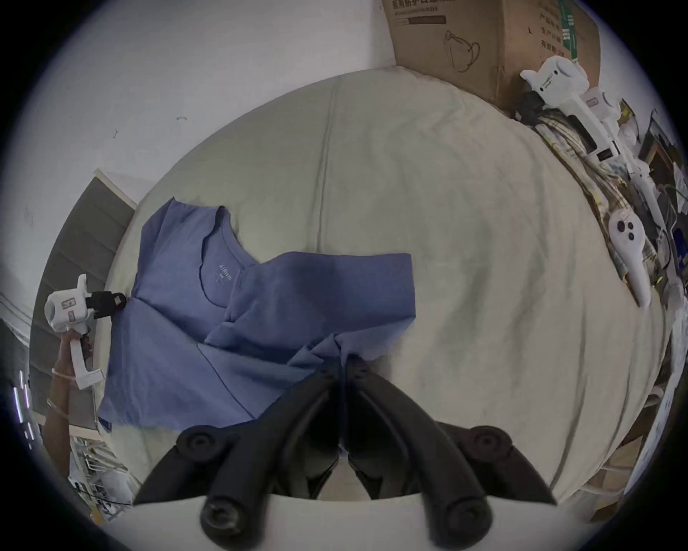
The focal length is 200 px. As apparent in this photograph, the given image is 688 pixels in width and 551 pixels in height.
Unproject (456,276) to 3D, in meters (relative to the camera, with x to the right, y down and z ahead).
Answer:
(0.090, 0.000, 0.148)

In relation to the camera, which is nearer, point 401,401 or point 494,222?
point 401,401

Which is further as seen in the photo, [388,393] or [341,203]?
[341,203]

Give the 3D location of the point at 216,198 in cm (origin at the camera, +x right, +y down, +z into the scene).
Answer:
(-22.2, -13.5, 29.6)

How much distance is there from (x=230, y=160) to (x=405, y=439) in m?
0.512

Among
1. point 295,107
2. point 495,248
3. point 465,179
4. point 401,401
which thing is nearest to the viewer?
point 401,401

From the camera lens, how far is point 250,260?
0.208 meters

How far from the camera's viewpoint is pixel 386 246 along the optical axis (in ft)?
0.571

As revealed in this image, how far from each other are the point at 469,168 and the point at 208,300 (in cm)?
35.4

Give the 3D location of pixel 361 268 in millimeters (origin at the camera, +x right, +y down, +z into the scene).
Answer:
(15, -7, 172)

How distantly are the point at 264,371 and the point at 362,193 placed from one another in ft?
0.654

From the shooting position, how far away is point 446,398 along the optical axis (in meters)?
0.114

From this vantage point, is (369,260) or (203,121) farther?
(203,121)

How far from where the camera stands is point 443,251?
15.9 cm

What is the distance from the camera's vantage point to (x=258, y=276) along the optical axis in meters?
0.194

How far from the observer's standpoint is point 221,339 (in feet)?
0.590

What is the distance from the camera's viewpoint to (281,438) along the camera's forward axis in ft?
0.159

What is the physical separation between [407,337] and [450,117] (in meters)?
0.358

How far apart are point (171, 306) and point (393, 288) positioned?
0.305 m

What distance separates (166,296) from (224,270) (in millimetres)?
144

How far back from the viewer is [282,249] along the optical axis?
20.2 cm

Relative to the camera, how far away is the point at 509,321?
121 mm

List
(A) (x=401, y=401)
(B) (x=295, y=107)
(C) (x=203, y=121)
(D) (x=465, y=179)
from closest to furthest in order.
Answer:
(A) (x=401, y=401)
(D) (x=465, y=179)
(B) (x=295, y=107)
(C) (x=203, y=121)
